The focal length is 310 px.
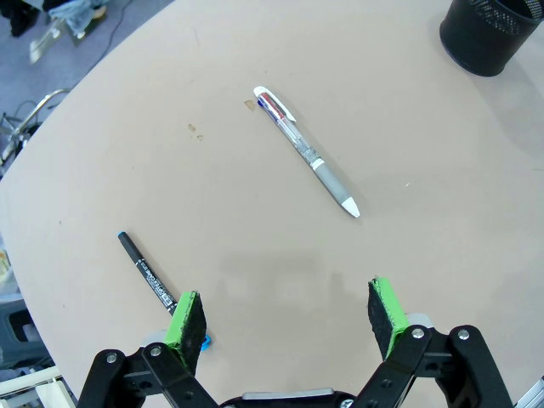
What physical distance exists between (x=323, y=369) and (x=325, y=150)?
18.5 cm

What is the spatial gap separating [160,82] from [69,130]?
0.132 meters

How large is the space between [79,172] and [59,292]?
14.0 centimetres

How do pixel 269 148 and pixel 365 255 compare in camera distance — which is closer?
pixel 365 255

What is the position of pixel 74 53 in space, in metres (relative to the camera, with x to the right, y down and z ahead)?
(-1.218, -0.959, 1.451)

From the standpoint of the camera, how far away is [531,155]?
216mm

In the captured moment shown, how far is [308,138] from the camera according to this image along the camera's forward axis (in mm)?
255

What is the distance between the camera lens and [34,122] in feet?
4.605

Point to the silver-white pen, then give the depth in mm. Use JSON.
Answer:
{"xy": [308, 151], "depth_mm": 247}

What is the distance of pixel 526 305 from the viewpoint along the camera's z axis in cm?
20.4

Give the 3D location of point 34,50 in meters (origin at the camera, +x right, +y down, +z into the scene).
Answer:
(-1.755, -1.168, 1.561)

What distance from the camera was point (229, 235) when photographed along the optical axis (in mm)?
257

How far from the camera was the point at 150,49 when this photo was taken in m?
0.295

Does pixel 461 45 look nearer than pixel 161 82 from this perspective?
Yes

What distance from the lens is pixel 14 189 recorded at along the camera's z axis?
31.5 centimetres

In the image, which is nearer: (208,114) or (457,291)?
(457,291)

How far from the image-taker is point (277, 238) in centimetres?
25.0

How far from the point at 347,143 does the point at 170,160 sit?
16.0 centimetres

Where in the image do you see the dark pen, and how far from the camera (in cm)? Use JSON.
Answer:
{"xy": [146, 272], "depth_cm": 25.7}

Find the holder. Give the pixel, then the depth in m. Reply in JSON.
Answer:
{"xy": [489, 34], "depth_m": 0.177}
